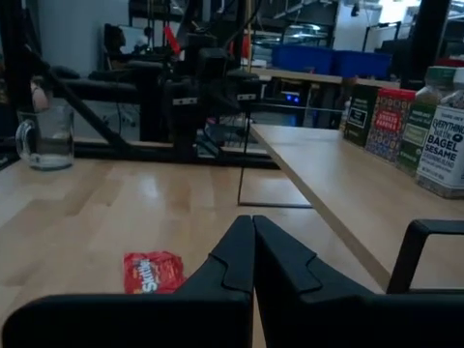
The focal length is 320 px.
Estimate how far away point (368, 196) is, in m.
0.261
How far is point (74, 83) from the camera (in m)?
1.077
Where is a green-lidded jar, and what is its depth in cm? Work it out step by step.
Position in the image: (437, 88)
Edges: (399, 169), (446, 67)
Size in pixels = sqrt((446 - 399)**2 + (169 - 67)**2) = 112 px
Actual size ~ 10.8 cm
Distance from the camera = focal length * actual size / size in pixels = 320 * 10.8 / 112 = 30.9 cm
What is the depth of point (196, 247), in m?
0.430
